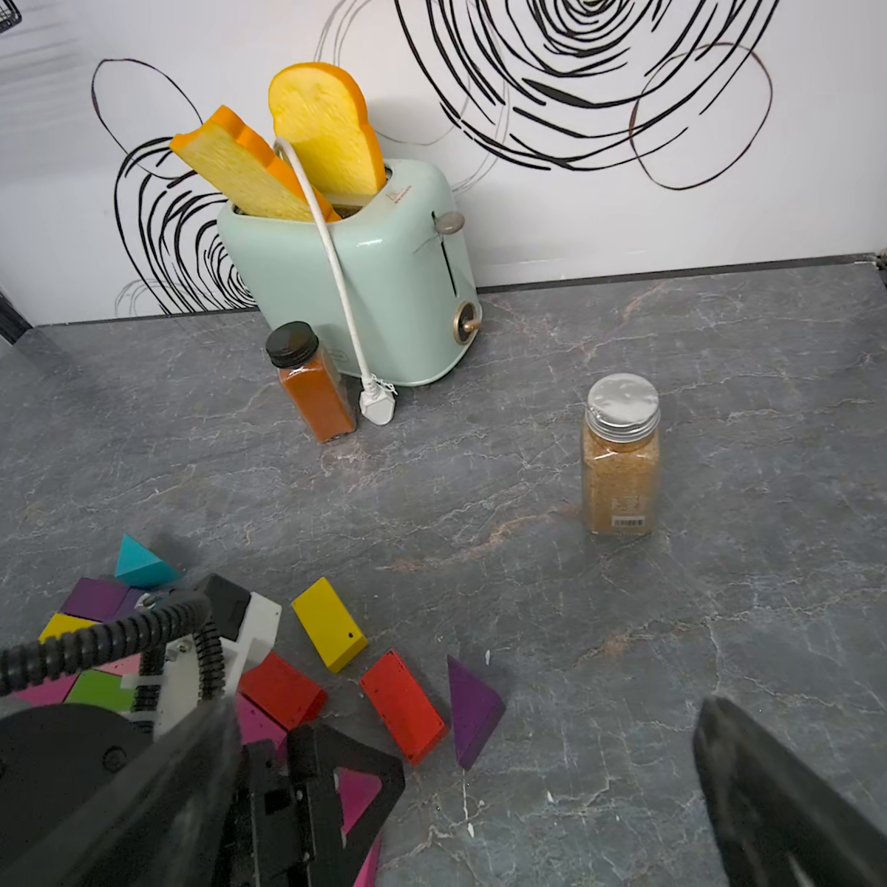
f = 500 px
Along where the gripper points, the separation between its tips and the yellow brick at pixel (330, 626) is 20.4 cm.
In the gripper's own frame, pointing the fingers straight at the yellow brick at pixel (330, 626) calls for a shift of 10.1 cm to the left and 18.5 cm down.
